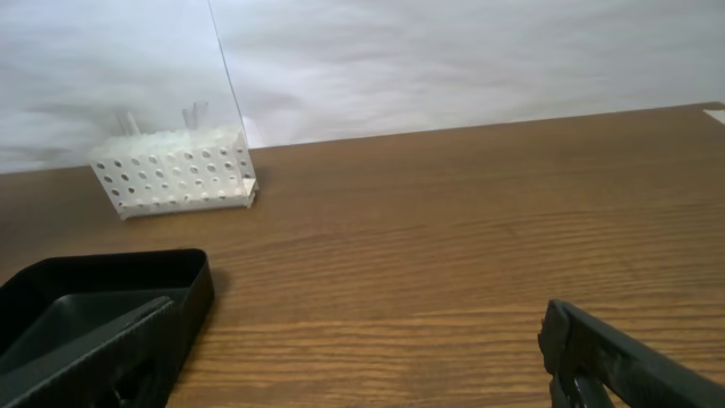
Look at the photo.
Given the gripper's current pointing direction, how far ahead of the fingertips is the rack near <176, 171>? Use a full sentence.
Depth-wise, along the approach, the rack near <176, 171> lies in front of the fingers by 34.3 centimetres.
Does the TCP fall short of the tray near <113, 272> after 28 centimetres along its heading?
No.
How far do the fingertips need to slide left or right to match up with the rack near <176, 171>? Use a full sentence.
Measured left/right from the fingertips, the rack near <176, 171> sits 23.4 centimetres to the left.
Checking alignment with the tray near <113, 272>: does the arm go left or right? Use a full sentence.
With respect to the fingers, the tray near <113, 272> is located on the left.
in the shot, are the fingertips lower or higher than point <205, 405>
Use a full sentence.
The fingertips are higher in the shot.
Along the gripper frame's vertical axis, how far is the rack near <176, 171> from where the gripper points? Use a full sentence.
The up/down offset of the rack near <176, 171> from the tool axis, in gripper coordinates, is 10.3 centimetres down.
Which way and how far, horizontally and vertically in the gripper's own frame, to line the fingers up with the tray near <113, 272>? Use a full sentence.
In gripper coordinates, pointing the fingers straight at the tray near <113, 272> calls for a shift of 24.6 centimetres to the left and 15.3 centimetres down.
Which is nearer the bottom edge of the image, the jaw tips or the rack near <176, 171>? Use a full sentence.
The jaw tips are nearer the bottom of the image than the rack near <176, 171>.
